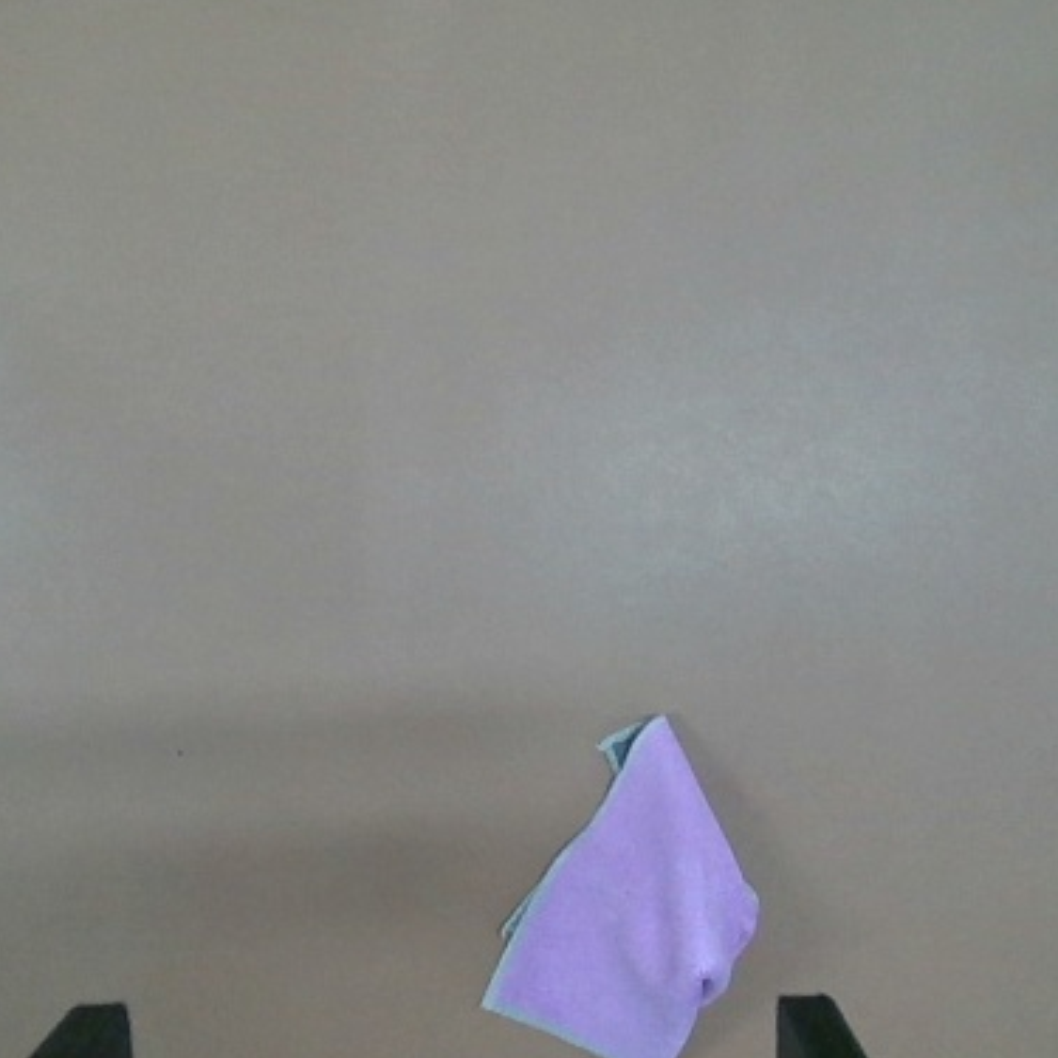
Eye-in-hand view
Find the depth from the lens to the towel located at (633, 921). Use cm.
Maybe 60.3cm.
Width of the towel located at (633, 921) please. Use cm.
roughly 11.5cm
